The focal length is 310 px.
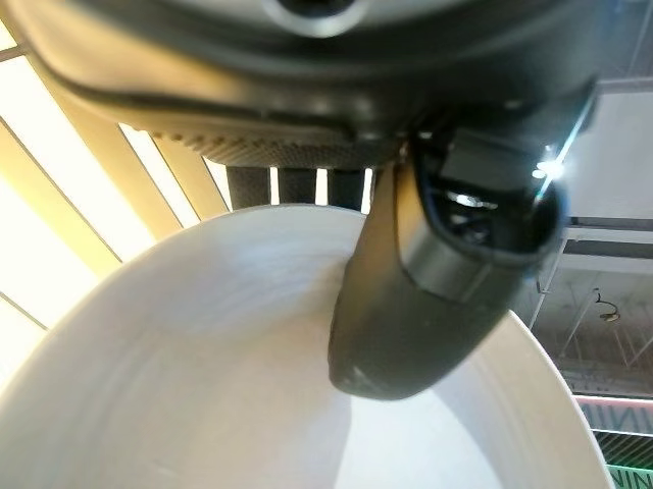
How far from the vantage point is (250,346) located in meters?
0.105

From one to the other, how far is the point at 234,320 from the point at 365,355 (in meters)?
0.046

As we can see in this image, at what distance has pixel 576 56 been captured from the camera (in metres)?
0.045

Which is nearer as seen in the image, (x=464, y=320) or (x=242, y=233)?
(x=464, y=320)

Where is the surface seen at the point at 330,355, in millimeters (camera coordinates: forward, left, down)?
(93, 3, 29)

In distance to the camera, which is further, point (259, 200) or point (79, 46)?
point (259, 200)

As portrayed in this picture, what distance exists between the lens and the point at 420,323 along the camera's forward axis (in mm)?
65

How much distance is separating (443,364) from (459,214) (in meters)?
0.041

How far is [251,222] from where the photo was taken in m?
0.087

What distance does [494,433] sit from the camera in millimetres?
112

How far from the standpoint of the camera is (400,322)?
2.66 inches

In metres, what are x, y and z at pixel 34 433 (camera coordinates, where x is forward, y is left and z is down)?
(0.070, 0.071, 0.041)

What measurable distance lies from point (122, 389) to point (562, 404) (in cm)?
13.9

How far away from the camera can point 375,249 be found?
0.210 feet

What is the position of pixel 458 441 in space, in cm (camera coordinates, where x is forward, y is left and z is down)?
(11.3, -4.3, 6.7)

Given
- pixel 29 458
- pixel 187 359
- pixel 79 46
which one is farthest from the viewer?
pixel 187 359

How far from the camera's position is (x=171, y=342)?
0.316 feet

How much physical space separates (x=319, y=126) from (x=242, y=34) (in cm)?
2.0

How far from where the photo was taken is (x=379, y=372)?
8.3 centimetres

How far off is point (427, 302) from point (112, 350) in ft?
0.281

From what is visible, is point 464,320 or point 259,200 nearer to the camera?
point 464,320

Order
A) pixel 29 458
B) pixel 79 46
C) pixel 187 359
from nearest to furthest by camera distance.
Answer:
pixel 79 46, pixel 29 458, pixel 187 359
